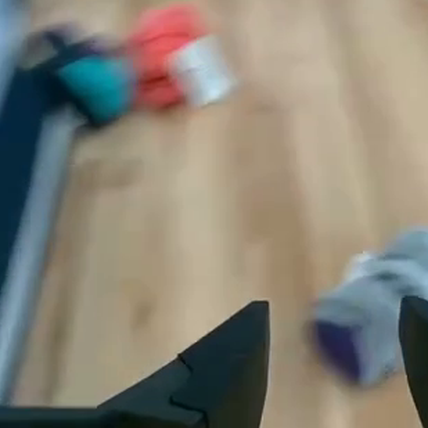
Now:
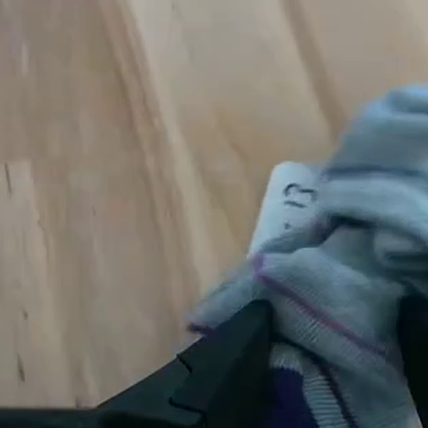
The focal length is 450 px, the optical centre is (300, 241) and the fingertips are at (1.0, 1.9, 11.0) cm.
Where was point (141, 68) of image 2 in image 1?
[305, 206]
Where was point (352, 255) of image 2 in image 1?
[383, 292]
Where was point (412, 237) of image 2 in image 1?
[412, 284]
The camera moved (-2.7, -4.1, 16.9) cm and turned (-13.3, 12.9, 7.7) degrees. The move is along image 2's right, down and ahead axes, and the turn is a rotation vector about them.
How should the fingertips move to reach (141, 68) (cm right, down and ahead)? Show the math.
In image 1: (305, 206)
Lens distortion: small
Corrected for the turn = (305, 206) rotated by (13.3, -12.9, -7.7) degrees = (187, 101)
Parallax in x = 187 − 141 = 46 px
Pixels from centre = 187 − 300 = -113 px
Depth = (focal length × move right − pixels from centre × move ahead) / parallax = (450 × (-2.7) − (-113) × 16.9) / 46 = (-1215 − (-1909.7)) / 46 = 694.7 / 46 = 15.1 cm
Right of the camera = (x − centre x) × depth / focal length = (141 − 300) × 15.1 / 450 = -5.3 cm
Down from the camera = (y − centre y) × depth / focal length = (68 − 241) × 15.1 / 450 = -5.8 cm
From the fingertips = (right, down, depth) − fingertips = (-5.3, -5.8, 15.1) − (1.0, 1.9, 11.0) = (-6.3, -7.7, 4.1) cm
Between the fingers? no
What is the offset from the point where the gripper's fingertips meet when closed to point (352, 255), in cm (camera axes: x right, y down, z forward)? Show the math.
In image 1: (383, 292)
Lens distortion: small
Corrected for the turn = (383, 292) rotated by (13.3, -12.9, -7.7) degrees = (280, 182)
Parallax in y = 182 − 255 = -73 px
Pixels from centre = 182 − 241 = -59 px
Depth = (focal length × move down − pixels from centre × move ahead) / parallax = (450 × (-4.1) − (-59) × 16.9) / (-73) = (-1845 − (-997.1)) / (-73) = -847.9 / (-73) = 11.6 cm
Right of the camera = (x − centre x) × depth / focal length = (352 − 300) × 11.6 / 450 = 1.3 cm
Down from the camera = (y − centre y) × depth / focal length = (255 − 241) × 11.6 / 450 = 0.4 cm
From the fingertips = (right, down, depth) − fingertips = (1.3, 0.4, 11.6) − (1.0, 1.9, 11.0) = (0.3, -1.5, 0.6) cm
Between the fingers? maybe
